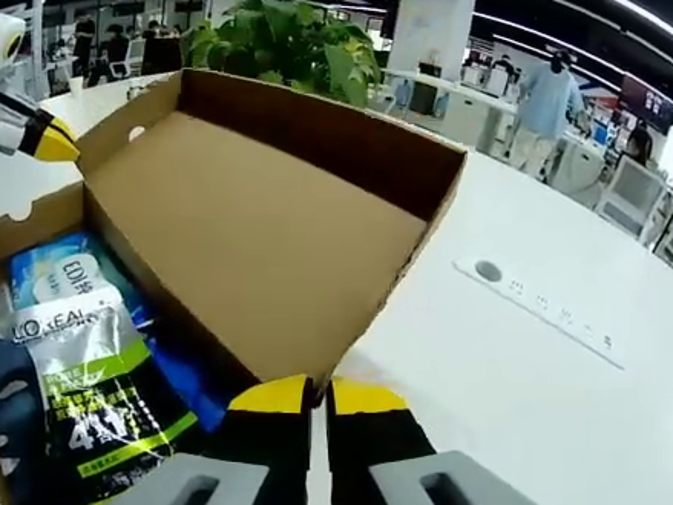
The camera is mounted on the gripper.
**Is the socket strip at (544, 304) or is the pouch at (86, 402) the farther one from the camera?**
socket strip

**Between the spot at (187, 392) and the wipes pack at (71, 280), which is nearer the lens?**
spot at (187, 392)

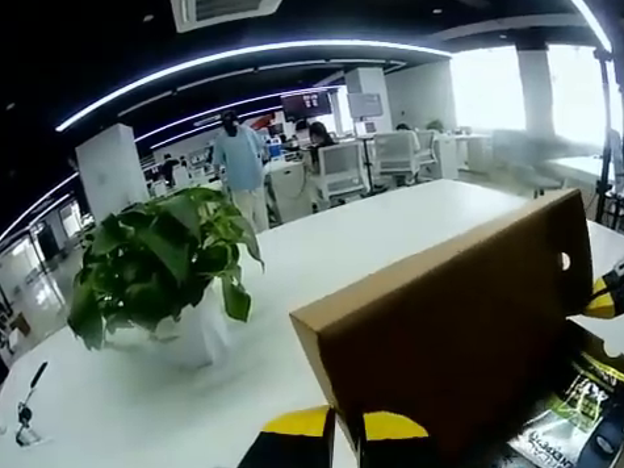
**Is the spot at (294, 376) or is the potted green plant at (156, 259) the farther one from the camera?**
spot at (294, 376)

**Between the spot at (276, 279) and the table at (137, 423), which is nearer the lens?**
table at (137, 423)

